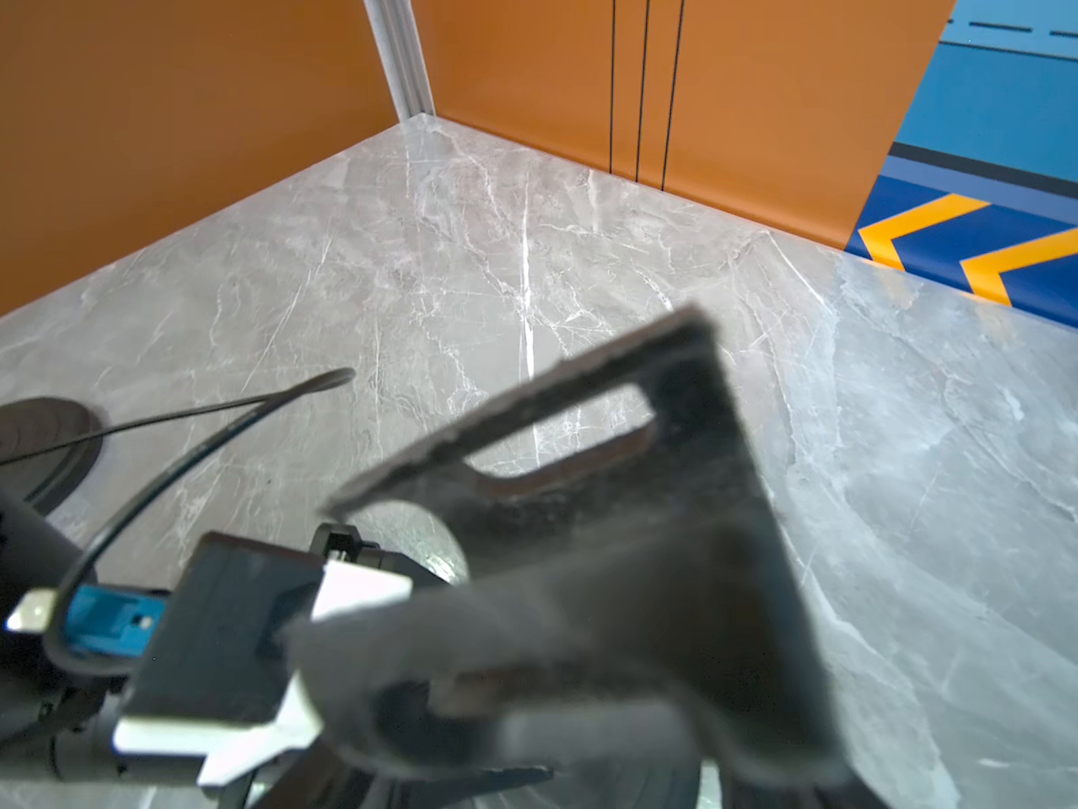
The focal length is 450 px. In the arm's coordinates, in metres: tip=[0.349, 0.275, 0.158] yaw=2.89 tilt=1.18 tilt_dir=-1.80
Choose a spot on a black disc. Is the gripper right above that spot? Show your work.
Black disc: at (33, 473)
Where the gripper would land: (587, 741)
Offset right in the image ~ -0.348 m
Offset up in the image ~ 0.125 m
Image right, in the arm's axes = (cos(yaw), sin(yaw)) = (cos(2.89), sin(2.89)) = (-0.969, 0.249)
Image up, in the arm's axes = (-sin(yaw), cos(yaw)) = (-0.249, -0.969)
Move = offset right * image right + offset up * image up = -0.348 * (-0.969, 0.249) + 0.125 * (-0.249, -0.969) = (0.306, -0.208) m
Target = tip + move = (0.349, 0.275) + (0.306, -0.208) = (0.655, 0.067) m
Distance to move = sqrt(0.306**2 + (-0.208)**2) = 0.370 m
Lined up (within 0.02 m)? 0.370 >= 0.02, so no
